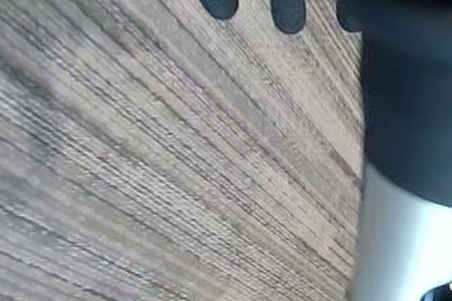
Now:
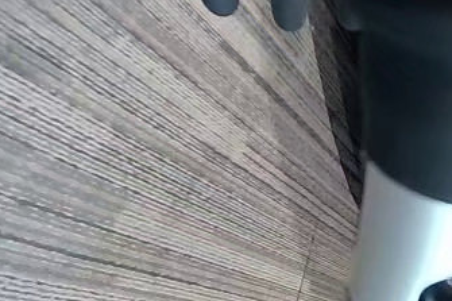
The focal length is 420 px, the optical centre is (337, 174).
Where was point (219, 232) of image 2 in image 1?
out of view
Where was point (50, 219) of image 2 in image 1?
[169, 298]
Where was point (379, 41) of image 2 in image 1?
on the gripper
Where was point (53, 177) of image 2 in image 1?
[179, 265]
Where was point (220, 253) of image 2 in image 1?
out of view
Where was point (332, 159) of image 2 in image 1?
hidden
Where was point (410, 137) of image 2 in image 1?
on the gripper
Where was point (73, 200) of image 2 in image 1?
[189, 284]
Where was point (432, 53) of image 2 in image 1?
on the gripper
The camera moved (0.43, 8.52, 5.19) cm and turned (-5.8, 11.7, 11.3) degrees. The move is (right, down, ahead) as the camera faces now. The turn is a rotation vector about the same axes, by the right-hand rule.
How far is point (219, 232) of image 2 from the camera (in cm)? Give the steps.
Match in image 1: out of view, so can't triangulate
Depth ≈ 50.3 cm
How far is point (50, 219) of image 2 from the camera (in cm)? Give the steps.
Match in image 1: (169, 298)
Lens distortion: small
Without the rotation = (169, 298) rotated by (5.8, -11.7, -11.3) degrees = (94, 305)
Shift in y = 305 - 219 = 86 px
Pixels from centre = 305 - 174 = 131 px
Depth = (focal length * move down - pixels from centre * move ahead) / shift = (420 * 8.52 - 131 * 5.19) / 86 = (3578.4 - 679.89) / 86 = 2898.51 / 86 = 33.7 cm
